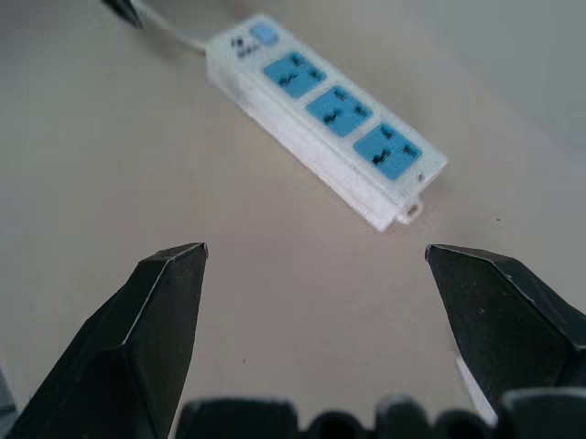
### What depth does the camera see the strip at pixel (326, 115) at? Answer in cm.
Around 22.6 centimeters.

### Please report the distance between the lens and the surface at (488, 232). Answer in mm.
Around 251 millimeters.

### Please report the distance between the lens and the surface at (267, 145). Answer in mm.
Around 255 millimeters.

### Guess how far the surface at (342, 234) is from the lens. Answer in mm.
Around 234 millimeters.

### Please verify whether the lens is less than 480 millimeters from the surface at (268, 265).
Yes.

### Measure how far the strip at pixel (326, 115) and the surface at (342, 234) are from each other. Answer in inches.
Around 3.0 inches.

